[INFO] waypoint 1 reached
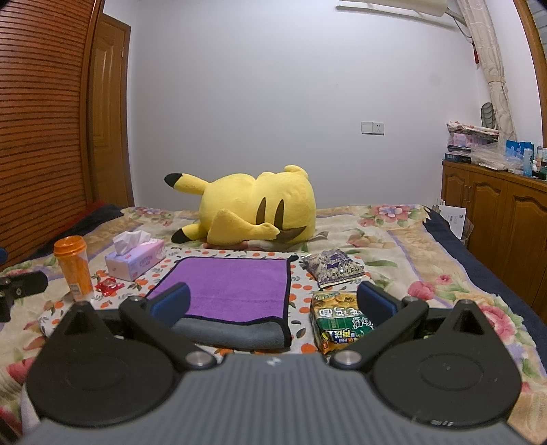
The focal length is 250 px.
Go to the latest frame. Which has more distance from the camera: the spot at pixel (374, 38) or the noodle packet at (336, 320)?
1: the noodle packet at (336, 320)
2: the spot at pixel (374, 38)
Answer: 2
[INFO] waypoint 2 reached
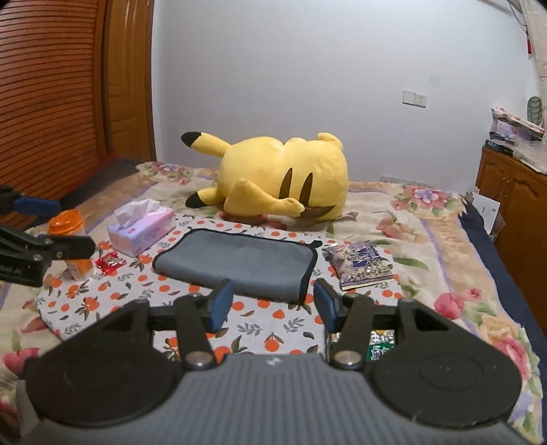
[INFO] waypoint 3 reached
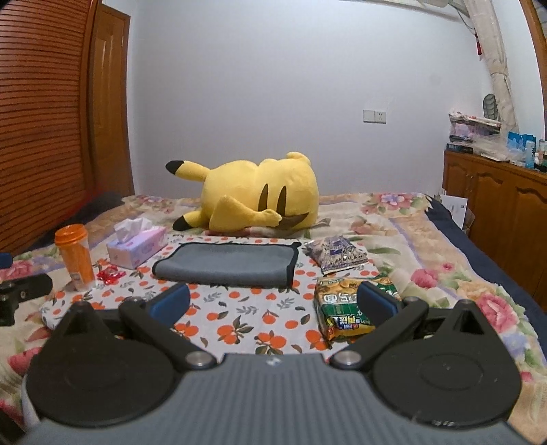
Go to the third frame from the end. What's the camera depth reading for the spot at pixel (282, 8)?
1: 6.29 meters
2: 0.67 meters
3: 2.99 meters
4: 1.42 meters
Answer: 4
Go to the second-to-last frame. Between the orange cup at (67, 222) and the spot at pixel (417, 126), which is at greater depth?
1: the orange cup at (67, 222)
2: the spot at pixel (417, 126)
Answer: 2
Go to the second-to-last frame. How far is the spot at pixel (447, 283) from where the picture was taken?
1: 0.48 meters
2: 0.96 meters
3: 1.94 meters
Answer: 1
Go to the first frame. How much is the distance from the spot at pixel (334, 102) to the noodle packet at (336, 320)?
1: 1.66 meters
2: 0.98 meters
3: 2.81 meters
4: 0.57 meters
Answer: 1
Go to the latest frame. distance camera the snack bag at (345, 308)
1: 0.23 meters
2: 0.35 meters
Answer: 2
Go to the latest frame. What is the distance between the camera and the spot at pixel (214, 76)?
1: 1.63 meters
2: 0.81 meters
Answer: 1
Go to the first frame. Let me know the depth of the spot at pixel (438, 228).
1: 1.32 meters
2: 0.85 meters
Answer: 2
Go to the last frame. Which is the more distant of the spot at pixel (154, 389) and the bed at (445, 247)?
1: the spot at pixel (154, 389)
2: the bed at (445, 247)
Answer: 2
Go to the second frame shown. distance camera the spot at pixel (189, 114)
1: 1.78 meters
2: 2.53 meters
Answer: 1
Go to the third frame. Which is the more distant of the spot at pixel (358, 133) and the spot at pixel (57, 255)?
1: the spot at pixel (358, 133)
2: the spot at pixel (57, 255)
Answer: 1
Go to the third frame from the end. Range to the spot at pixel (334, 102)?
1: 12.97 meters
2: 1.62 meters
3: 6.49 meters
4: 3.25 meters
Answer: 2
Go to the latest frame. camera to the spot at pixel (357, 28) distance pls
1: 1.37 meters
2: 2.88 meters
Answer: 1
